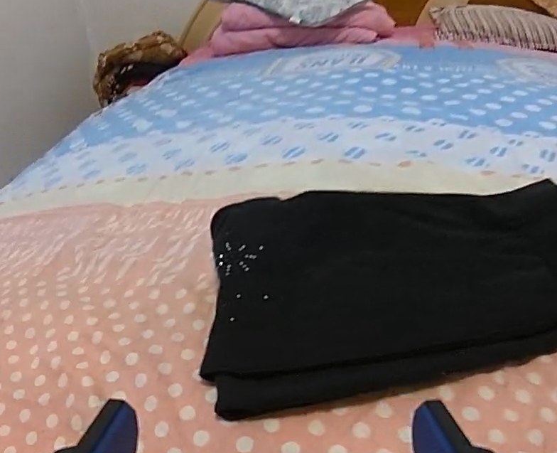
1. How far from the camera would you say point x=475, y=119 is (millimetres)?
roughly 577 mm
2. is the camera less than 200 mm away from point x=334, y=143
(Y/N)
N
3. Is point x=354, y=384 further away from the camera than point x=101, y=44? (Y/N)
N
4. delta depth point x=466, y=70 vs point x=197, y=237 (millimetres)?
roughly 475 mm
5. How far does point x=307, y=436 lie from the point of view of this shot (millimetres)?
roughly 201 mm
6. Give me the direct distance from point x=354, y=384 to point x=334, y=143. Use millimetres.
roughly 353 mm
7. how far is point x=101, y=44 from point x=466, y=70 in real life
Use millimetres.
roughly 1623 mm
8. how far between point x=475, y=119 and point x=307, y=436
Use millimetres.
roughly 534 mm
